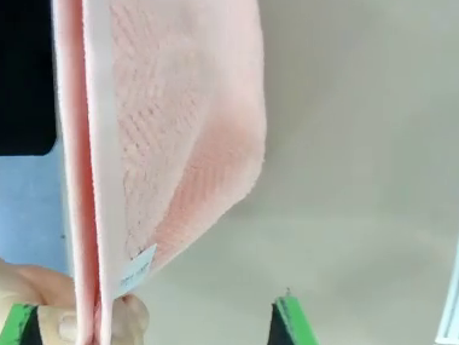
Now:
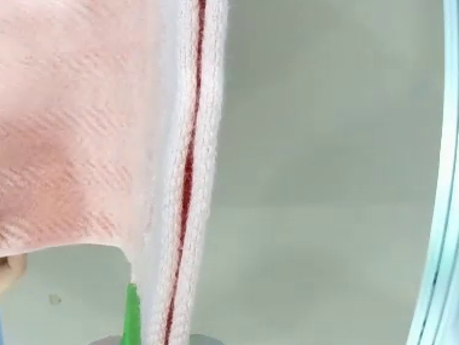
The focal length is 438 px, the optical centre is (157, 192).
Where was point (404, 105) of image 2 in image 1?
[433, 86]
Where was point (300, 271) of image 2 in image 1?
[337, 243]
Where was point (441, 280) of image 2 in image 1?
out of view
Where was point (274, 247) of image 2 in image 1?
[313, 218]
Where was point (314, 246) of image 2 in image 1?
[350, 219]
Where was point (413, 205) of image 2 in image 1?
[445, 183]
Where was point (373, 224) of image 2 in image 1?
[406, 200]
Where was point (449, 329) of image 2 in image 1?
out of view
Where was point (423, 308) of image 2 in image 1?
out of view
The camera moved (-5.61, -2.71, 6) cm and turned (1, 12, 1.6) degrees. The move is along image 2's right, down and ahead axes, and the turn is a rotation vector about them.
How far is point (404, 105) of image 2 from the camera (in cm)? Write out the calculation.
Match in image 1: (433, 86)
Lens distortion: too large to triangulate
Depth by eye: about 44.4 cm
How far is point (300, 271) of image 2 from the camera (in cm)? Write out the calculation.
Match in image 1: (337, 243)
Lens distortion: too large to triangulate
Depth by eye: about 51.6 cm
